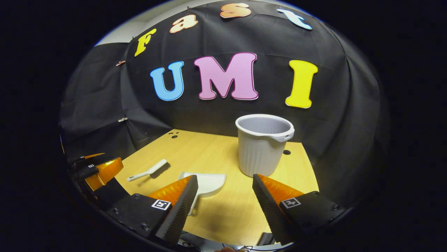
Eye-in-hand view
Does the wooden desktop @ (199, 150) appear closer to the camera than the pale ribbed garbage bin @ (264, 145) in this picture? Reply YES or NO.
NO.

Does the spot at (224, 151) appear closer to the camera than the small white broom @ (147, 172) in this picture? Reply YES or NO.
NO.

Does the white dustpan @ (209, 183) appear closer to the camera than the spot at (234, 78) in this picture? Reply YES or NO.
YES.

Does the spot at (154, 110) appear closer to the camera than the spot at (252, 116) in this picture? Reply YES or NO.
NO.

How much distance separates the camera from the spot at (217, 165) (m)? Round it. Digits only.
0.51

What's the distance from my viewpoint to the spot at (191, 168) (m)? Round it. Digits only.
0.49

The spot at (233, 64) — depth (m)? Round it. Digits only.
0.51

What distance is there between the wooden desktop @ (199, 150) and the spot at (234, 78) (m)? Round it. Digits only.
0.51

